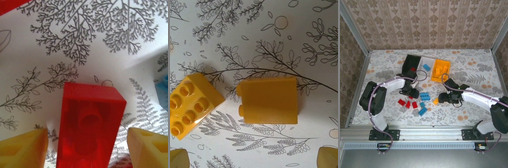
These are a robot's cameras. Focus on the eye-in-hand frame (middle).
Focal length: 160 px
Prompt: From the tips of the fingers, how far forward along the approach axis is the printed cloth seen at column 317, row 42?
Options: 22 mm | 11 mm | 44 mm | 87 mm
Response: 44 mm

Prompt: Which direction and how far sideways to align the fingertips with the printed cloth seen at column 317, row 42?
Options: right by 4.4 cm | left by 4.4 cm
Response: right by 4.4 cm

